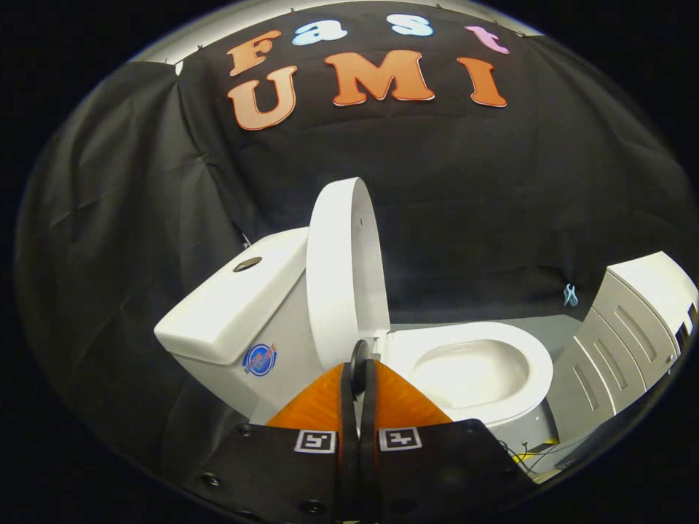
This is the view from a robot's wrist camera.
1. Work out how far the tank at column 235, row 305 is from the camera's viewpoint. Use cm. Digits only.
24.5
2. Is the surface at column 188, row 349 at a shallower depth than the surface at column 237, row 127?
Yes.
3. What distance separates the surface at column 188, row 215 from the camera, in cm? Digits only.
82.0
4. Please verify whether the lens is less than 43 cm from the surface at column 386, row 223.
No.
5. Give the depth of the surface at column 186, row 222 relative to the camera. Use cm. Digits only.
81.1
